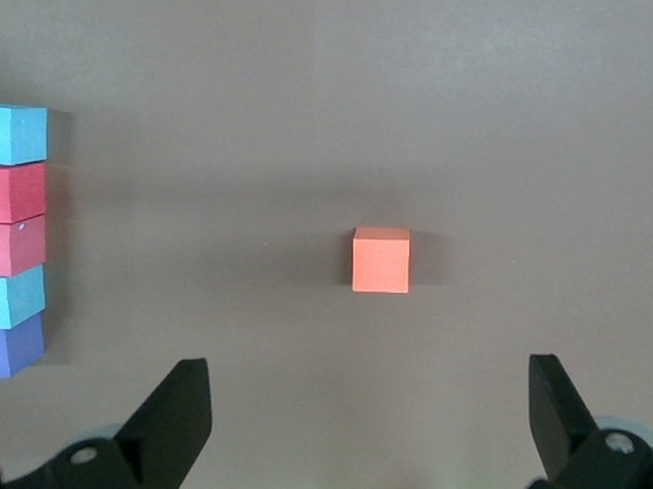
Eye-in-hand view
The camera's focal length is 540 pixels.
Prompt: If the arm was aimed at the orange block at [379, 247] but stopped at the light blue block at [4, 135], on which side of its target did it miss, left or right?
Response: left

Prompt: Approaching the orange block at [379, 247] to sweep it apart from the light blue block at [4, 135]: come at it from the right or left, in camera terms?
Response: left

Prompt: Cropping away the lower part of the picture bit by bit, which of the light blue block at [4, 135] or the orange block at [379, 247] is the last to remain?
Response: the light blue block

